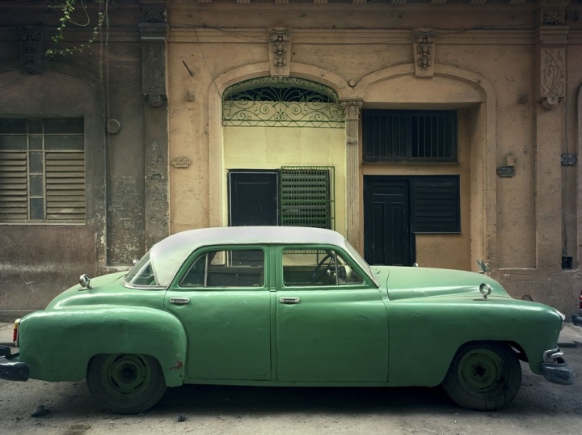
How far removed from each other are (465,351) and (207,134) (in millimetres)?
5620

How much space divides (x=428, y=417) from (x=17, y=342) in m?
3.68

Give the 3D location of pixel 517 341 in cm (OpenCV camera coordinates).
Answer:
(195, 106, 451)

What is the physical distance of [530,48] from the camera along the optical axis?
8906 millimetres

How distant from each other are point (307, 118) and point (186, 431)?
6.22 m

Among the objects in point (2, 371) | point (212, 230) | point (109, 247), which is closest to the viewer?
point (2, 371)

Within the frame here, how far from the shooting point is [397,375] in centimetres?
459

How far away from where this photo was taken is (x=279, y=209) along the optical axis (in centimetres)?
916

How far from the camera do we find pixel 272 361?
15.1 feet

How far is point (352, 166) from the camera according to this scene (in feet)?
29.1

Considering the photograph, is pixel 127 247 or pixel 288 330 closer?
pixel 288 330

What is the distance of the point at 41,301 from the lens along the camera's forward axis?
28.2ft

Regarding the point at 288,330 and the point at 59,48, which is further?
the point at 59,48

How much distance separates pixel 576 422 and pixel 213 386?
3389 mm

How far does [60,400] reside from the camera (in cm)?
508

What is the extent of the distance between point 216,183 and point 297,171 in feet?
4.88

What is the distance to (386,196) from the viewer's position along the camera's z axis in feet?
31.1

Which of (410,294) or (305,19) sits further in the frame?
(305,19)

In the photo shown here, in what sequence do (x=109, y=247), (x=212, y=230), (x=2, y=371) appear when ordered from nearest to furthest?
1. (x=2, y=371)
2. (x=212, y=230)
3. (x=109, y=247)

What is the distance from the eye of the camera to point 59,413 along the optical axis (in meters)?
4.75

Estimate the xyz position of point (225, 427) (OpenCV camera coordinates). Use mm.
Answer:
(-545, 1756, 4402)

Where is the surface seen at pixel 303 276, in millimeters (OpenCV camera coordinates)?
(115, 538, 4824)

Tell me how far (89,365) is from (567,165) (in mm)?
8021
